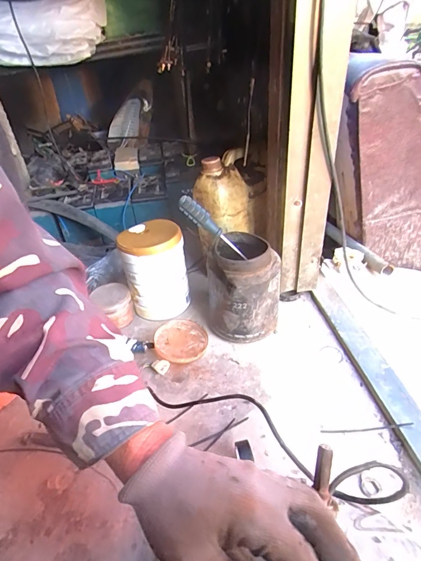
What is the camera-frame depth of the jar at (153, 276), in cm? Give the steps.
Edges: (144, 221), (172, 318)
Physical size across the line of sight: about 21.1 cm
Size in pixels = sqrt((172 - 144)^2 + (318 - 221)^2) = 101 px
Focal length: about 360 px
Depth = focal length * physical size / size in pixels = 360 * 21.1 / 101 = 75.2 cm
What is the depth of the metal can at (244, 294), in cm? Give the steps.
Edges: (243, 232), (243, 343)
Physical size across the line of sight: about 21.0 cm
Size in pixels = 343 - 232 = 111 px
Depth = focal length * physical size / size in pixels = 360 * 21.0 / 111 = 68.1 cm
